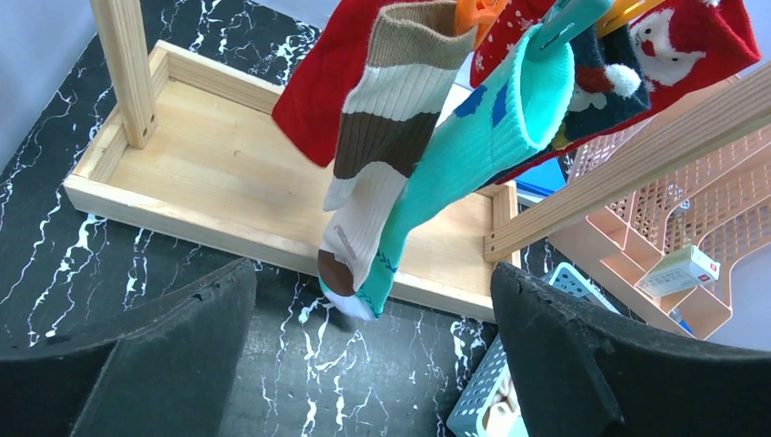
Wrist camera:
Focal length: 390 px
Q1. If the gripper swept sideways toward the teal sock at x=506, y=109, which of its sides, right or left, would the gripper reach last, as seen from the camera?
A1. Right

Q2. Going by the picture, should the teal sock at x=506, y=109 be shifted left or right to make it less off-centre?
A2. Left

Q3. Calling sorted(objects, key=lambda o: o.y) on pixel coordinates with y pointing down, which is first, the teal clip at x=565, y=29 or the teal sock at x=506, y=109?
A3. The teal clip

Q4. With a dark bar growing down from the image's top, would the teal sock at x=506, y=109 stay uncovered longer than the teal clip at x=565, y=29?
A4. Yes

